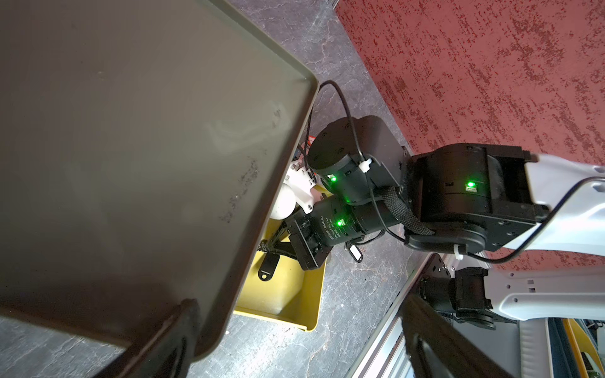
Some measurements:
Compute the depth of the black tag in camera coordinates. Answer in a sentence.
It's roughly 32.3 cm from the lens.

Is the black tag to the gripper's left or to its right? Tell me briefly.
Left, that's it.

